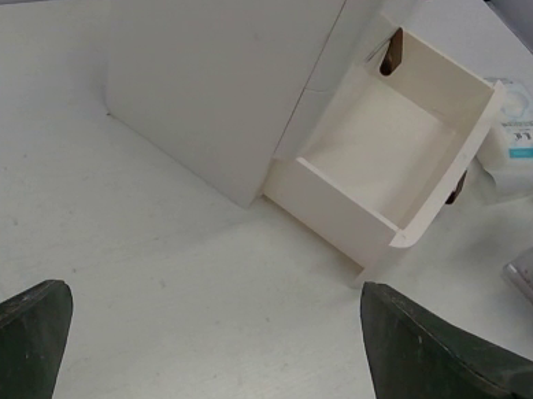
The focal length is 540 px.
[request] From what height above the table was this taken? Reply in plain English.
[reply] The camera is at 39.2 cm.
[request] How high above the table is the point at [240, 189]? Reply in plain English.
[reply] Its height is 2.3 cm.
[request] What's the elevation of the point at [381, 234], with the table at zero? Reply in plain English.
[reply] Its height is 6.4 cm.
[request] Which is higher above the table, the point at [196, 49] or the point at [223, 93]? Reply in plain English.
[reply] It's the point at [196, 49].
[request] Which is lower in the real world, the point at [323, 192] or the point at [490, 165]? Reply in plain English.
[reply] It's the point at [490, 165].
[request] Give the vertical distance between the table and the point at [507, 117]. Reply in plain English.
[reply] It's 4.0 cm up.
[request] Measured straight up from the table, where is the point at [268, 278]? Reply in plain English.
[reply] It's 0.0 cm up.
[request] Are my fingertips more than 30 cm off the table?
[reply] No.
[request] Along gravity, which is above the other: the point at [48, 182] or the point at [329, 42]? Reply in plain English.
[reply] It's the point at [329, 42].
